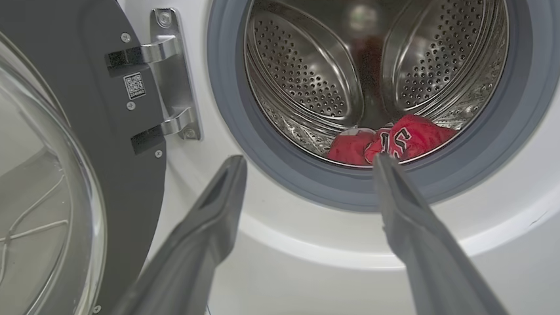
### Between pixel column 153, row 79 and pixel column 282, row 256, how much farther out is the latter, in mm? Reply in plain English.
The depth of pixel column 282, row 256 exceeds that of pixel column 153, row 79 by 131 mm.

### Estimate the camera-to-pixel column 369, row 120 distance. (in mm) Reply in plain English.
The z-distance from the camera to pixel column 369, row 120 is 742 mm.

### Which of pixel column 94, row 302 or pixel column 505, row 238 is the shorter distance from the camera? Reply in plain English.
For pixel column 94, row 302 versus pixel column 505, row 238, closer to the camera is pixel column 94, row 302.

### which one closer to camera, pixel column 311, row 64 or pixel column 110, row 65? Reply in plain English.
Measured from the camera, the closer of pixel column 311, row 64 and pixel column 110, row 65 is pixel column 110, row 65.

